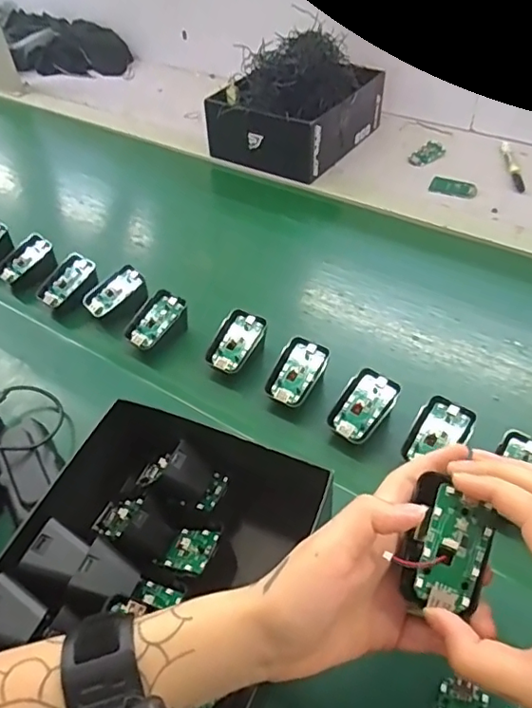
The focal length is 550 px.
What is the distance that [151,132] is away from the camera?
3.349 feet

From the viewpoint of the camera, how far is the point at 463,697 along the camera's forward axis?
35.4cm

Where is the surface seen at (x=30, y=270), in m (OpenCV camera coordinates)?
(-0.287, -0.101, 0.675)

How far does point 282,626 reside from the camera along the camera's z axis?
0.261 m

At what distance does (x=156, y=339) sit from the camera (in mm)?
579

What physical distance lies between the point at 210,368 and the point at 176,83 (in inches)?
32.18

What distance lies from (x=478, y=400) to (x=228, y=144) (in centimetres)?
55.0

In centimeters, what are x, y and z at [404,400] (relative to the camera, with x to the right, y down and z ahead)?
(13.2, 4.5, 52.9)

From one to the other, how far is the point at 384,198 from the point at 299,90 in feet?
0.635

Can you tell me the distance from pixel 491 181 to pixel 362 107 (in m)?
0.228

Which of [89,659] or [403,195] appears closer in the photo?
[89,659]

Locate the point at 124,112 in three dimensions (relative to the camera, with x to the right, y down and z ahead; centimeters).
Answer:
(-26.6, -45.5, 104.1)

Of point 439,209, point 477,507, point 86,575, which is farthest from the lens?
point 439,209

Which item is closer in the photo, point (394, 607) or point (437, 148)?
point (394, 607)

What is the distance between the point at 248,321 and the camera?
1.875 feet

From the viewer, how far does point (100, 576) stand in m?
0.365

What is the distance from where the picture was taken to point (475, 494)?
0.284 metres

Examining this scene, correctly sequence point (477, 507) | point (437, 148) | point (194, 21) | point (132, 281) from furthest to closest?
point (194, 21)
point (437, 148)
point (132, 281)
point (477, 507)

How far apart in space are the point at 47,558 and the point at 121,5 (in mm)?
1183

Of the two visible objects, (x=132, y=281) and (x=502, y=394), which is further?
(x=132, y=281)

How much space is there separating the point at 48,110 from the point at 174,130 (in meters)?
0.248

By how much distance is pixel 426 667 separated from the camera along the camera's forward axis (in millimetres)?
368

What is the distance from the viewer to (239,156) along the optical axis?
85.5cm
